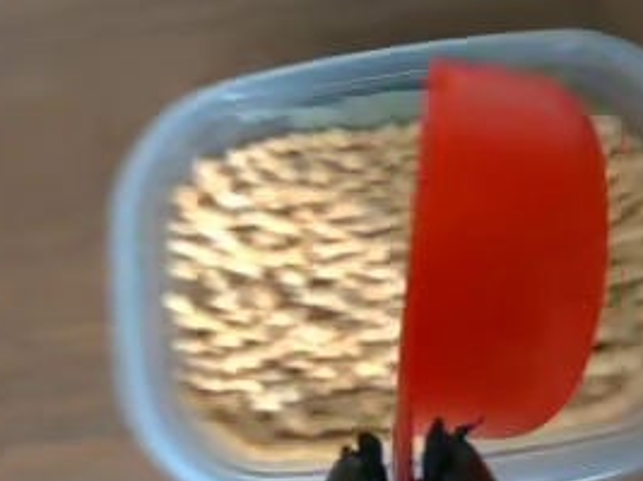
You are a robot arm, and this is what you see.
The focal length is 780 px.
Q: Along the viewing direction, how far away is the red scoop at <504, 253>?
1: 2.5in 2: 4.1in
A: 2
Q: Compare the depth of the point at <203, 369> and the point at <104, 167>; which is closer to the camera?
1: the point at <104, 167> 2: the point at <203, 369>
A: 2
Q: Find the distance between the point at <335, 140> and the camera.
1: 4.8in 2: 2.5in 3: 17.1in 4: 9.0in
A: 4
